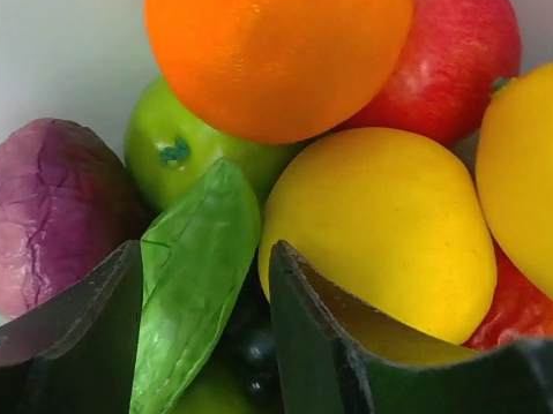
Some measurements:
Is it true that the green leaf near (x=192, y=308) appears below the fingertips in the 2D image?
Yes.
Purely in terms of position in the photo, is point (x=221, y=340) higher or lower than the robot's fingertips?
Point (x=221, y=340) is lower in the photo.
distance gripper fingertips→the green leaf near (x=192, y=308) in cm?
Around 1.8 centimetres to the green leaf near (x=192, y=308).
